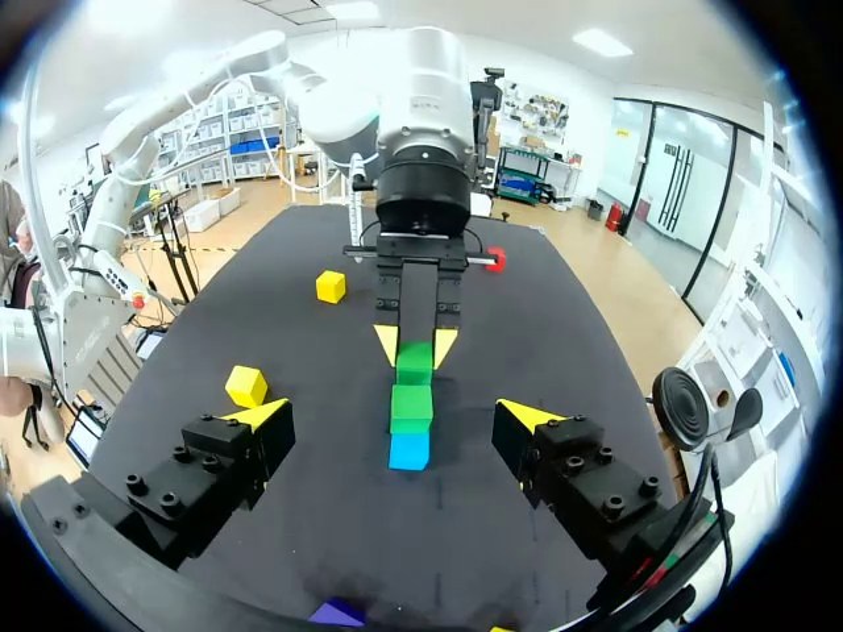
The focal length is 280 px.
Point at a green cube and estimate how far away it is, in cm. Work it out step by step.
Location: (411, 418)
Opposite edges: (391, 409), (432, 409)
Size in pixels = 432 - 391 = 41 px
Actual size ≈ 3.0 cm
Distance from the camera = focal length · actual size / size in pixels = 280 · 3.0 / 41 = 20.5 cm
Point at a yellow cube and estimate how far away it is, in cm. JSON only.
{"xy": [246, 385], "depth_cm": 22.4}
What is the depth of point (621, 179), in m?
3.137
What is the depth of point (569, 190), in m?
3.667
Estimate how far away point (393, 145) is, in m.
0.222
